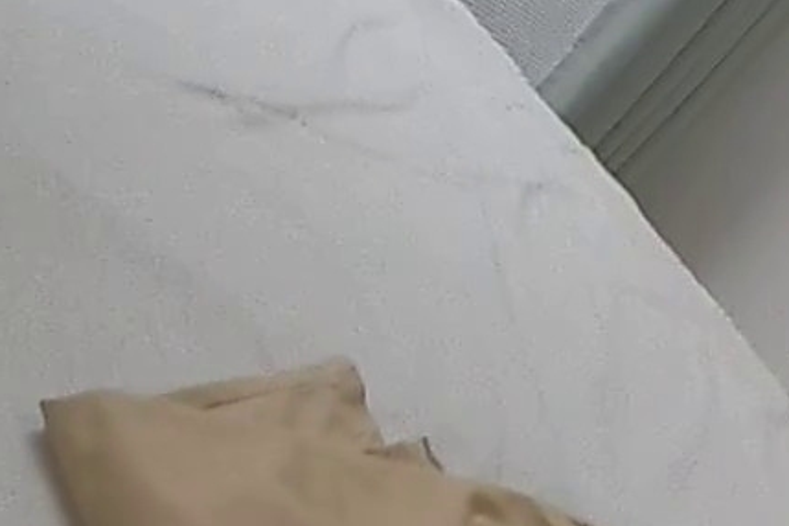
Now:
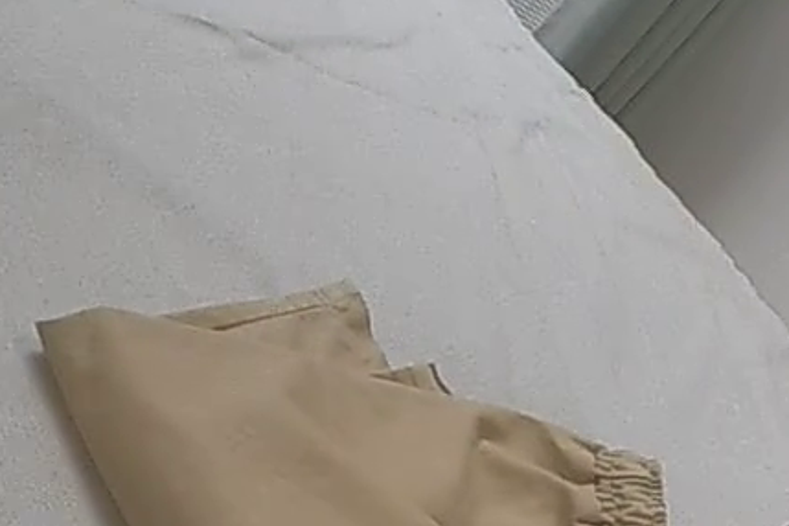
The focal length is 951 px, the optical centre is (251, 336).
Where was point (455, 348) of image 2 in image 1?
[449, 420]
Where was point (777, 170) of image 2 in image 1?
[772, 231]
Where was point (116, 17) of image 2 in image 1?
[123, 83]
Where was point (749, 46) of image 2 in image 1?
[752, 102]
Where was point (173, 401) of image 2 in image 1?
[169, 482]
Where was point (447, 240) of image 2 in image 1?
[446, 307]
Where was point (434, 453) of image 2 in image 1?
out of view
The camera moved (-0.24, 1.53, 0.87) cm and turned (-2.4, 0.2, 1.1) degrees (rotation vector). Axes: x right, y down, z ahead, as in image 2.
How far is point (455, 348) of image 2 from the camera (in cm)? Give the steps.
In image 1: (449, 420)
Lens distortion: small
With the camera's turn undone = (449, 420) rotated by (2.4, -0.2, -1.1) degrees = (446, 376)
Disparity in y = 376 - 348 = 28 px
Pixels from centre = 376 - 336 = 40 px
Depth = (focal length * move down - pixels from centre * move ahead) / disparity = (951 * 1.53 - 40 * 0.87) / 28 = (1455.03 - 34.8) / 28 = 1420.23 / 28 = 50.7 cm
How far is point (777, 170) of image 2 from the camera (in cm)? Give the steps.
In image 1: (772, 231)
Lens distortion: too large to triangulate
Estimated depth ≈ 182.0 cm
